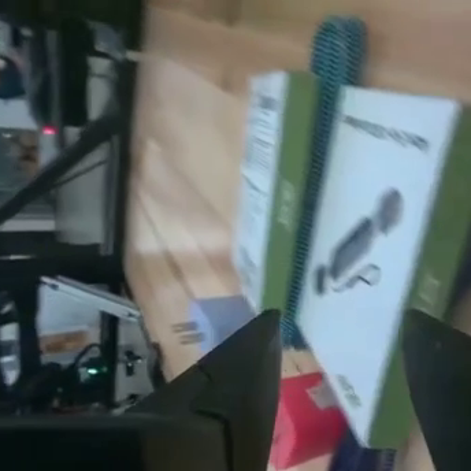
the slim teal stick seen at [338, 82] depth: 20.0 centimeters
required vertical gripper shift to the slim teal stick seen at [338, 82], wrist frame: up: 5.6 centimeters
